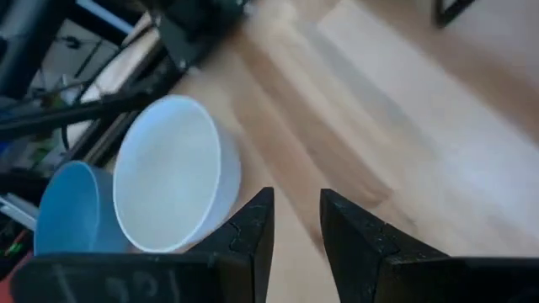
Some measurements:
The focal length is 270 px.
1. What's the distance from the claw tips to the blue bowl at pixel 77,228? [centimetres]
42.9
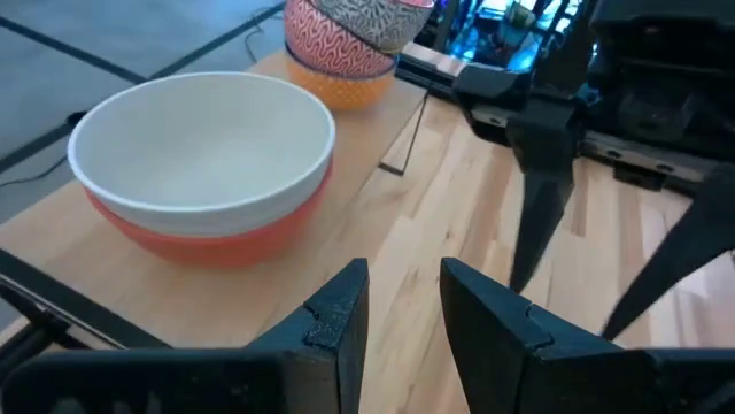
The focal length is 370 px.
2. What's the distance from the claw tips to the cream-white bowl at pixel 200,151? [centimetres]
25.3
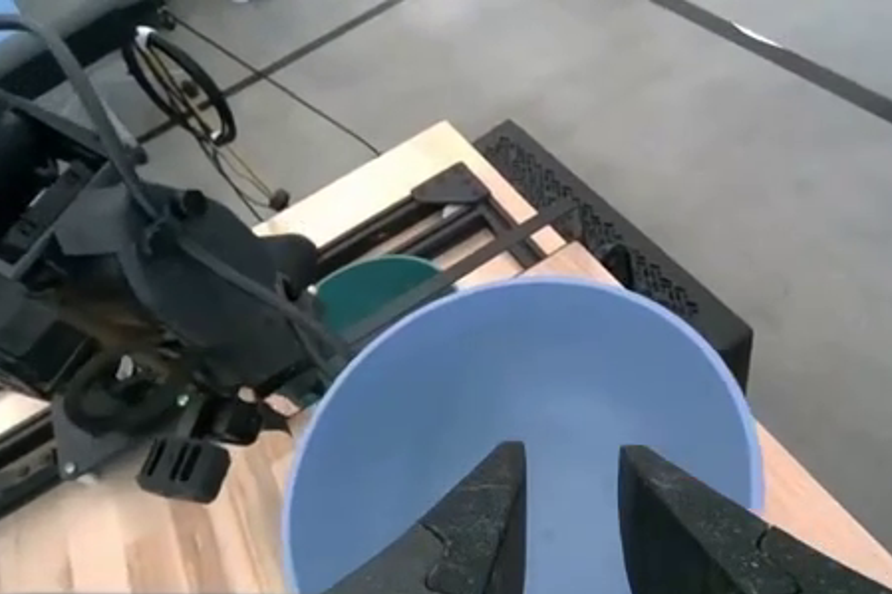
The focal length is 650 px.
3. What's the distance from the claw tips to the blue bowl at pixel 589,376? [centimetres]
14.7
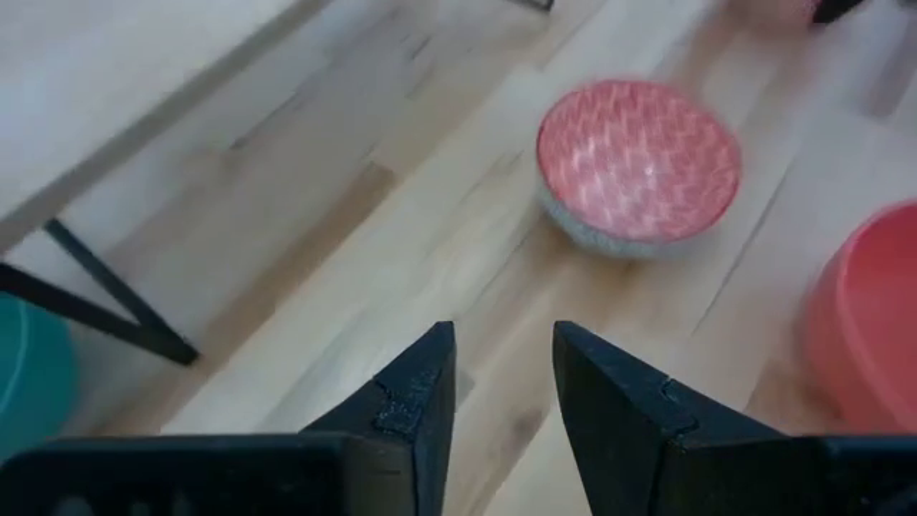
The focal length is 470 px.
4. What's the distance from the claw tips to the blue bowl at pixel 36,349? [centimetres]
26.7
